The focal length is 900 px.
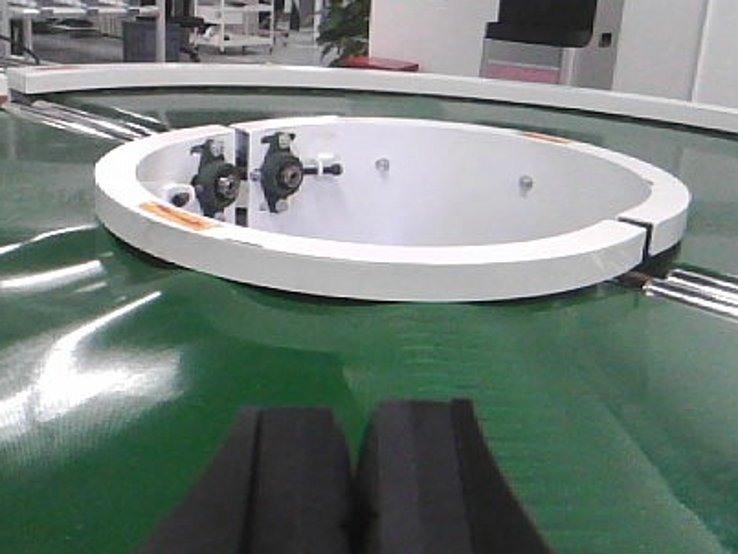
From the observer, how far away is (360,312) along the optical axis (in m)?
0.65

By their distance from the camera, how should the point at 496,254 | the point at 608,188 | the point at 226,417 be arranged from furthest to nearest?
1. the point at 608,188
2. the point at 496,254
3. the point at 226,417

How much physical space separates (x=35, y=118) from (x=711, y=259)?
90.9cm

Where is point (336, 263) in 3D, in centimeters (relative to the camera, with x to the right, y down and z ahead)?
(-2.3, -1.0, 65.4)

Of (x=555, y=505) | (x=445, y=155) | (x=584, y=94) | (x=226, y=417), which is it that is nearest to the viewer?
(x=555, y=505)

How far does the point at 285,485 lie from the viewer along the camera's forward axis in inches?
4.07

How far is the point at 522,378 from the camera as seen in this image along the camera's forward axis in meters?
0.57

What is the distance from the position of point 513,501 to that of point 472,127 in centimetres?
110.8

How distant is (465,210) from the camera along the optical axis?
119.3 centimetres

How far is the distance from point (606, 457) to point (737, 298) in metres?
0.32

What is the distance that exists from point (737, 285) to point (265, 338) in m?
0.42

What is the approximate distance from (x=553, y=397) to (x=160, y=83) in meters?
1.17

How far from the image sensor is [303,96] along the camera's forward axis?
5.207 feet

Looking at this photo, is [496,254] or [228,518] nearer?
[228,518]

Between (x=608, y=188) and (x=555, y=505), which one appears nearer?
(x=555, y=505)

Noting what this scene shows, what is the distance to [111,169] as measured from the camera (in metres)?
0.84

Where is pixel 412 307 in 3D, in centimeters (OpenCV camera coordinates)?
(3.2, 2.2, 66.2)

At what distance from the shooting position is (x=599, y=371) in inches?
23.13

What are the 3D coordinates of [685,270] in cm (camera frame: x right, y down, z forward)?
(27.6, -0.6, 79.5)

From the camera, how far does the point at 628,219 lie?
79.7 centimetres

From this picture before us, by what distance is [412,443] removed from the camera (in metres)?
0.11

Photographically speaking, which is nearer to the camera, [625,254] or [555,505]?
[555,505]

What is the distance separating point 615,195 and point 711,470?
1.866 ft
